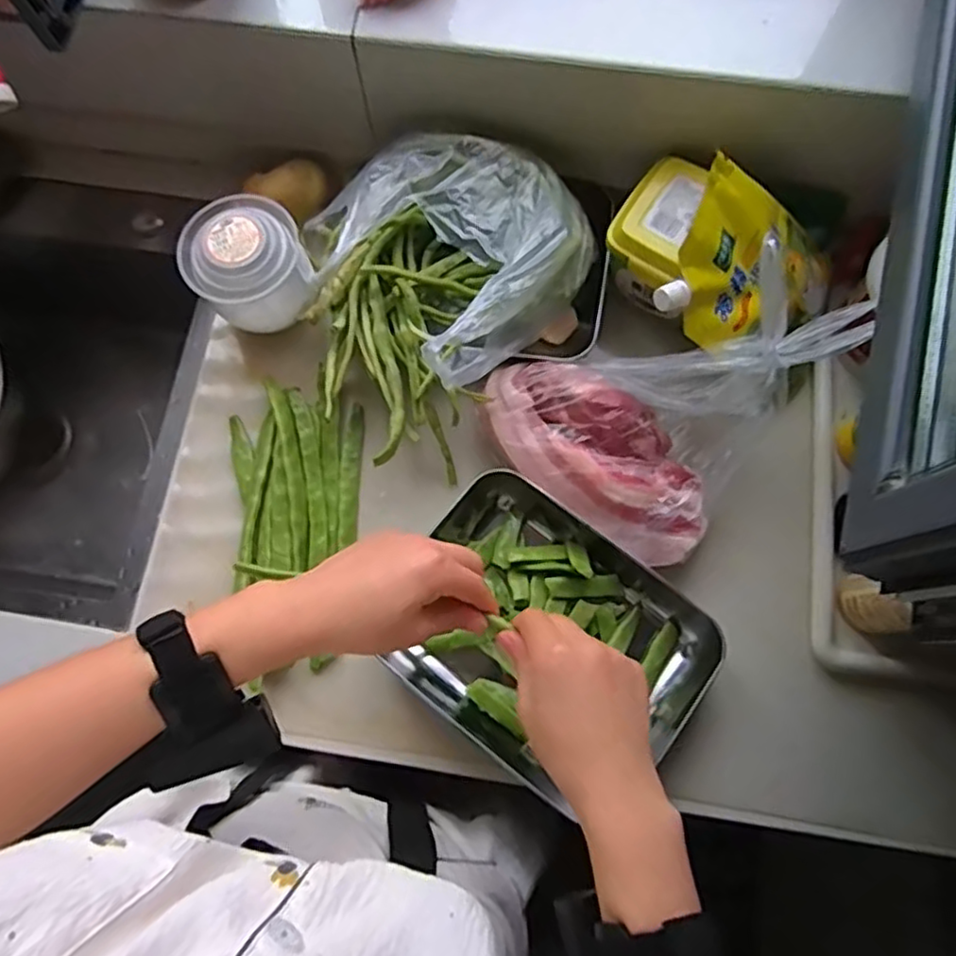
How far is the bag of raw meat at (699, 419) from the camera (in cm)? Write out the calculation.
Edge pixels: (775, 233), (555, 500)
Physical size ~ 29.2 cm
Size in pixels = sqrt((775 - 555)**2 + (500 - 233)**2) = 346 px
Focal length ~ 670 px
Depth = focal length * physical size / size in pixels = 670 * 29.2 / 346 = 56.5 cm
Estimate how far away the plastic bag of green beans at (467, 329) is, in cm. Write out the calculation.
Edge pixels: (452, 134), (452, 482)
Physical size ~ 30.3 cm
Size in pixels = 482 - 134 = 348 px
Depth = focal length * physical size / size in pixels = 670 * 30.3 / 348 = 58.3 cm
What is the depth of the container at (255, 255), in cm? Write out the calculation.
Edge pixels: (177, 265), (313, 266)
Physical size ~ 12.5 cm
Size in pixels = sqrt((313 - 177)**2 + (266 - 265)**2) = 136 px
Depth = focal length * physical size / size in pixels = 670 * 12.5 / 136 = 61.6 cm
